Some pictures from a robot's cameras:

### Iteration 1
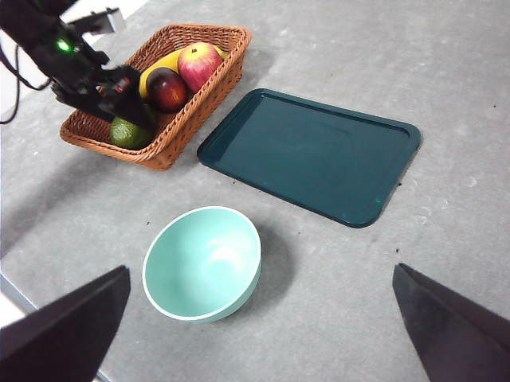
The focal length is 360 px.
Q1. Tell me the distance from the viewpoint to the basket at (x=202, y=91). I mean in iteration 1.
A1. 506 mm


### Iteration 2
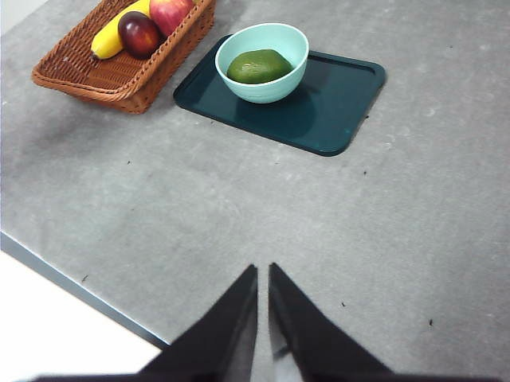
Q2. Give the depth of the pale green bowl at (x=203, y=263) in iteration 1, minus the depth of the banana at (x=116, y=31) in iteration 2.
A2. -163 mm

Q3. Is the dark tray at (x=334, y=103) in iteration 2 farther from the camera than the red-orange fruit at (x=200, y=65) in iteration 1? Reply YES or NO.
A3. NO

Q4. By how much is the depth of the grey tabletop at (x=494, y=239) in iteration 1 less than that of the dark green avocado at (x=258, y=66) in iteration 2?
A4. 104 mm

